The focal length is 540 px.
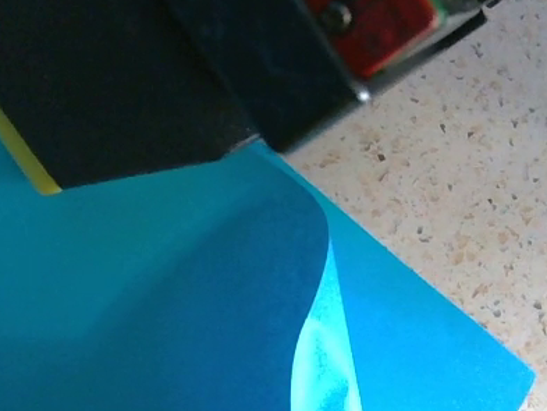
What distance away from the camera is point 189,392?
0.404 feet

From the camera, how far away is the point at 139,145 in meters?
0.077

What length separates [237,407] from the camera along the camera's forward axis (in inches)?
4.97

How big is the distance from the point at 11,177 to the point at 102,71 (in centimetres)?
5.9

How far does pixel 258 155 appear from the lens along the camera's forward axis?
138mm

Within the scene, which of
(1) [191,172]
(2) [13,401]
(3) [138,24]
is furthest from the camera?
(1) [191,172]

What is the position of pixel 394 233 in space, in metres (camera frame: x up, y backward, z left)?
(-0.008, -0.144, -0.032)

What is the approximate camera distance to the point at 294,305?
135 mm

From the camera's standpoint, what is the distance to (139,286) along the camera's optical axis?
12.4 centimetres

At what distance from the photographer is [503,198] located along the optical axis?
15.6 cm

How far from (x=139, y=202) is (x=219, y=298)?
0.029m

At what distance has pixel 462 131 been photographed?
156mm

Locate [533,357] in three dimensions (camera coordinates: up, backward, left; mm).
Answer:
(-43, -149, -74)

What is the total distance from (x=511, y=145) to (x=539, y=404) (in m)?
0.075

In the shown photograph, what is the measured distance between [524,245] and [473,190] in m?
0.022

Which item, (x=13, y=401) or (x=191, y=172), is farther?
(x=191, y=172)

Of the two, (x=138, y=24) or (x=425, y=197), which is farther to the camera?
(x=425, y=197)

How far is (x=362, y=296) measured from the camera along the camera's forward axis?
0.139 meters

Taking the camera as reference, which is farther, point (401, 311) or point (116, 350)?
point (401, 311)

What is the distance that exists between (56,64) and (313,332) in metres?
0.085

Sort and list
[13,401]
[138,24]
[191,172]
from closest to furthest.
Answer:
1. [138,24]
2. [13,401]
3. [191,172]

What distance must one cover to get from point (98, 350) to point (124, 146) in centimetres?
6.0

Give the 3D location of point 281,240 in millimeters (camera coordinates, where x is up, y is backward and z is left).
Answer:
(-9, -137, -2)
